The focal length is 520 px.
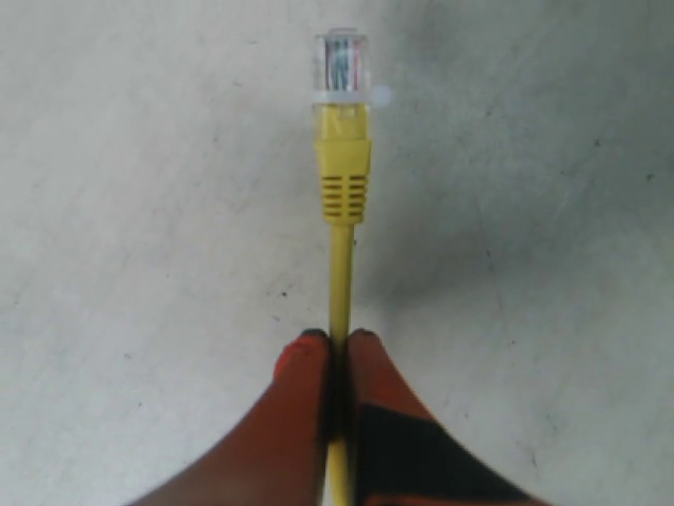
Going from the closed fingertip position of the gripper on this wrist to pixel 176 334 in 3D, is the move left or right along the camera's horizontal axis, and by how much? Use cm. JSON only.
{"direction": "left", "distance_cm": 4.7}

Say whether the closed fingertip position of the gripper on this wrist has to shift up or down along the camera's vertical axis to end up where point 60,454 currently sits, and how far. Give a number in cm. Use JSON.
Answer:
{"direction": "down", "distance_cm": 3.1}

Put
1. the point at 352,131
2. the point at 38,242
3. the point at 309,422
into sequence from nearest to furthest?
the point at 309,422 < the point at 352,131 < the point at 38,242

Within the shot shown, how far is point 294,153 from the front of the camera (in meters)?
0.148

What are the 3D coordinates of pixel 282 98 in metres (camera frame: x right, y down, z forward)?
(-0.015, -0.037, 0.148)

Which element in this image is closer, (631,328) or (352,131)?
(352,131)

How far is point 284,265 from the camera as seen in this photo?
0.148 m

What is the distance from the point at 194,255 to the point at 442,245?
7.1 cm

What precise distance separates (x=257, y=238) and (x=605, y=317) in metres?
0.103

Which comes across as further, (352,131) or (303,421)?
(352,131)

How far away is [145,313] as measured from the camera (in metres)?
0.147

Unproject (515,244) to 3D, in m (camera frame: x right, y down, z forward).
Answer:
(0.052, 0.004, 0.150)

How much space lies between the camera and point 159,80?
0.147 meters

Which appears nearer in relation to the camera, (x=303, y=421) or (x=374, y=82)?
(x=303, y=421)

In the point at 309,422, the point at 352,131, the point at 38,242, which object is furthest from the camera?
the point at 38,242

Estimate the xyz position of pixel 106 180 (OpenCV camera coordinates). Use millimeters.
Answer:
(-64, -14, 146)

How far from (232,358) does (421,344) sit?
54 millimetres

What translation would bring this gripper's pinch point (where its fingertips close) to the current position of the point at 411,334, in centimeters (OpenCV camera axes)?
(2.0, -0.2, 2.9)

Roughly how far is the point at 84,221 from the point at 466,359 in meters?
0.115

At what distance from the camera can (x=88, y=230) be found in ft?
0.480

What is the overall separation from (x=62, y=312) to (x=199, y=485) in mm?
105

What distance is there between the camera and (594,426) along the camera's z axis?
151mm

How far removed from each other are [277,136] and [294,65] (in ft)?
0.067

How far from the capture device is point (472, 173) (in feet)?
0.489

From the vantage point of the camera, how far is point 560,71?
0.492 feet

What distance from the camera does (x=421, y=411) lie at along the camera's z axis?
0.083 meters

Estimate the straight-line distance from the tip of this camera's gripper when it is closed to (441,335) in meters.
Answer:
0.041
